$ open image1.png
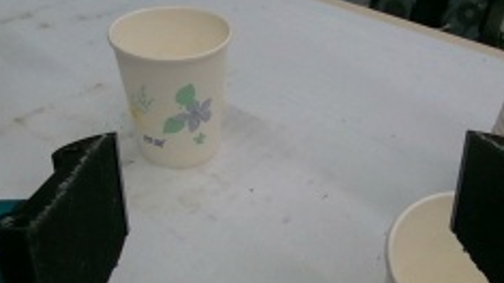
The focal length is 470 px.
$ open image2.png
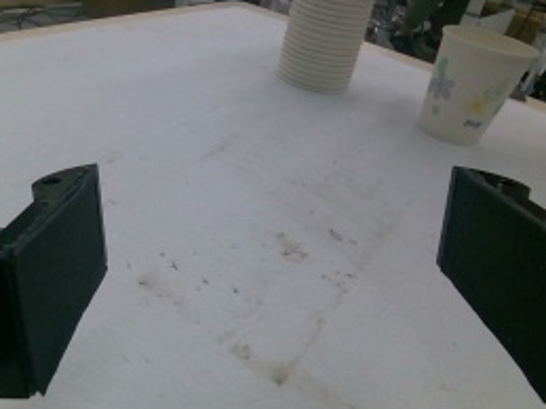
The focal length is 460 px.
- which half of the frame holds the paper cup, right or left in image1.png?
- left
